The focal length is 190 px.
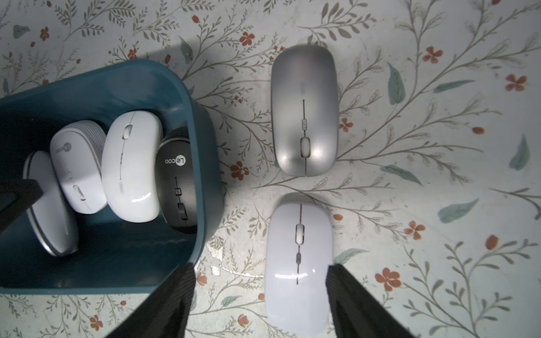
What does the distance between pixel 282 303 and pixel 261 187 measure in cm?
9.6

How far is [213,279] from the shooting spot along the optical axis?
7.89 inches

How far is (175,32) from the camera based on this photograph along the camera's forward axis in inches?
8.23

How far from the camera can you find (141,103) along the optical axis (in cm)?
19.4

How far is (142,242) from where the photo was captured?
212 millimetres

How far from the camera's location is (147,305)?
6.6 cm

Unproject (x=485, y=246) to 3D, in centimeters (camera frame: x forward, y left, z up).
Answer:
(15.3, -18.0, -6.1)

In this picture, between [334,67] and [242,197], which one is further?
[242,197]

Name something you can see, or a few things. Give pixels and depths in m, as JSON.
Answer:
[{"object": "white mouse", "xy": [297, 263], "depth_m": 0.159}]

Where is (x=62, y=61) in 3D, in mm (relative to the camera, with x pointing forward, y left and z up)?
(241, 254, 123)

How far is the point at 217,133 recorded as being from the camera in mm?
200

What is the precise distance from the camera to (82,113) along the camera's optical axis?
0.197 metres

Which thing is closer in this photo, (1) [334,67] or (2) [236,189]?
(1) [334,67]

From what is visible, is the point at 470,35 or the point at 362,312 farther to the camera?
the point at 470,35

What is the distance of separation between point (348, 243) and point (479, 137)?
0.133 metres

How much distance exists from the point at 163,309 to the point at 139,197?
0.138 meters

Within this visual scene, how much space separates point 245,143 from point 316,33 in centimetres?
11.8

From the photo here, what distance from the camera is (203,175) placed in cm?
14.0
